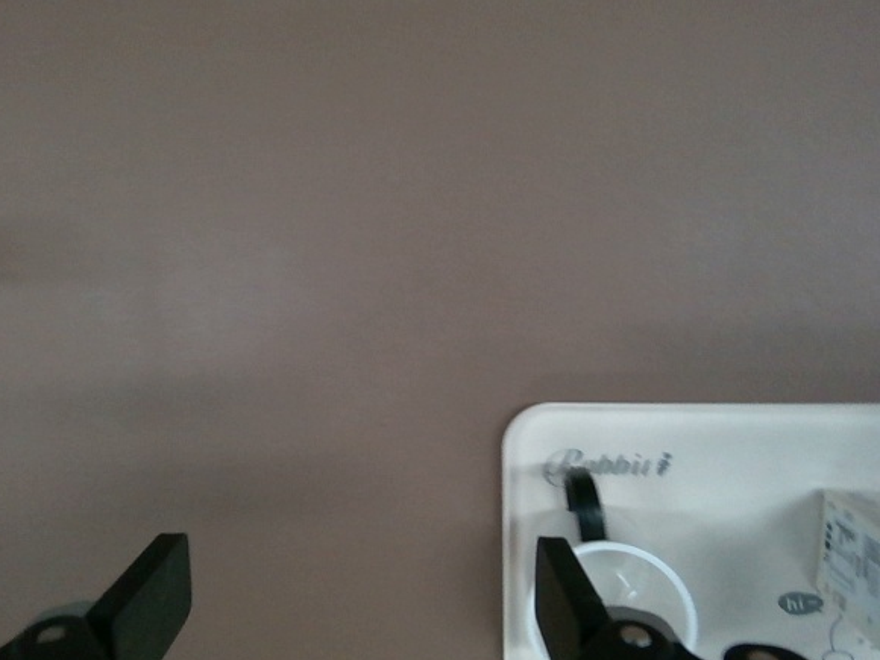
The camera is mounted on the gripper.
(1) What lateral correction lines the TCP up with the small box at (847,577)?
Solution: Something like 28.0 cm right.
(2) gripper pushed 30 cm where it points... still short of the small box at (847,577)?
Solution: nope
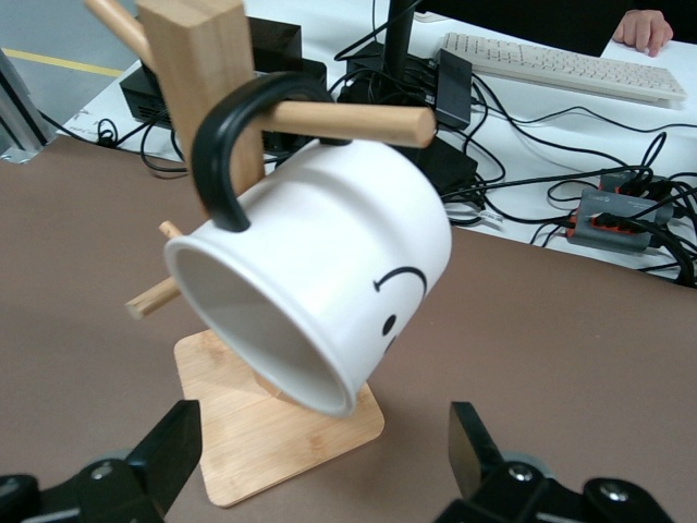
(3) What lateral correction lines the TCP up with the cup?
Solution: Something like 0.3 cm left.
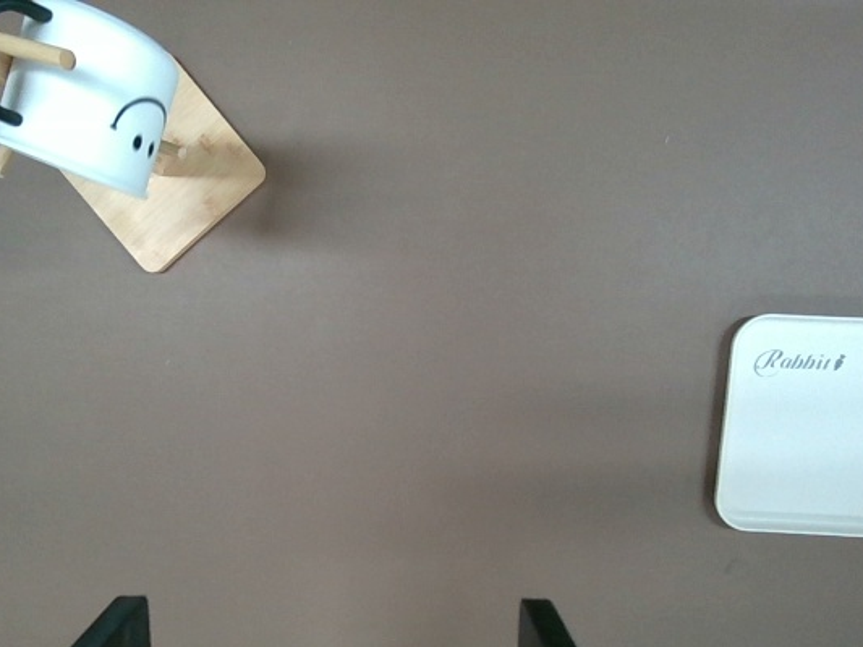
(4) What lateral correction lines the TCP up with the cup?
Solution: Something like 15.1 cm left.
